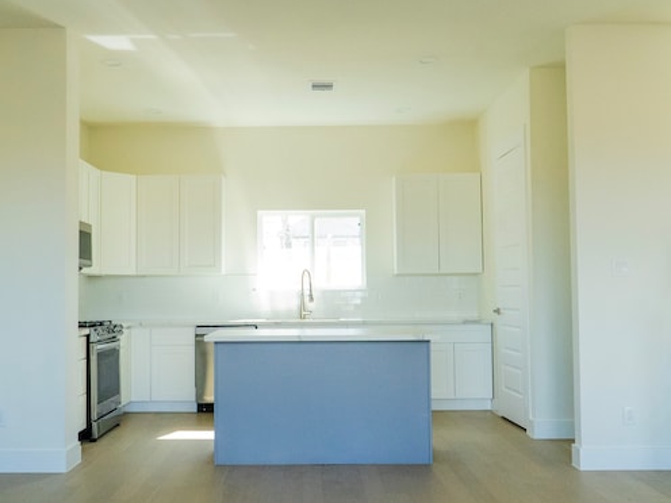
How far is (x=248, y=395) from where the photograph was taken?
13.0 ft

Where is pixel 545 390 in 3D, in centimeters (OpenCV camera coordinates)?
(166, 110, 470)

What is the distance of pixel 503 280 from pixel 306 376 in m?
2.39

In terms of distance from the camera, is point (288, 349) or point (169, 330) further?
point (169, 330)

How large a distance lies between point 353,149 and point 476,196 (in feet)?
4.64

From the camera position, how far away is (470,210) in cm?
616

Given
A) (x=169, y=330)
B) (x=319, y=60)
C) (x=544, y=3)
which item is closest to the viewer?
(x=544, y=3)

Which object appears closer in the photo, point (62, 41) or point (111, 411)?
point (62, 41)

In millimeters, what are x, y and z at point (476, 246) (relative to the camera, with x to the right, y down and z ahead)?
(1458, -47, 6137)

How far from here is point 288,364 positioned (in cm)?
398

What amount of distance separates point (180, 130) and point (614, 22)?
4238mm

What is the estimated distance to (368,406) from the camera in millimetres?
3989

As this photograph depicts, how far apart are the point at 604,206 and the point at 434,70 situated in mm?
1728

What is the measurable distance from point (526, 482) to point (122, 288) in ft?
14.4

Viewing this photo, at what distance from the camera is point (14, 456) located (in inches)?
146

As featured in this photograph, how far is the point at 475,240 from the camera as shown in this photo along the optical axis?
242 inches

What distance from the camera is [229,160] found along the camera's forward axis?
20.9 feet

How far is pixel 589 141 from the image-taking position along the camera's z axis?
4.08 meters

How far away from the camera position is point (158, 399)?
5629mm

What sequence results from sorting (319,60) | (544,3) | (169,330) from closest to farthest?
(544,3)
(319,60)
(169,330)

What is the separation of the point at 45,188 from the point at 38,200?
94 mm

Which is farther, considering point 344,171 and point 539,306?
point 344,171

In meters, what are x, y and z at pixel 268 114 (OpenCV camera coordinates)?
(-0.68, -1.39, 5.93)
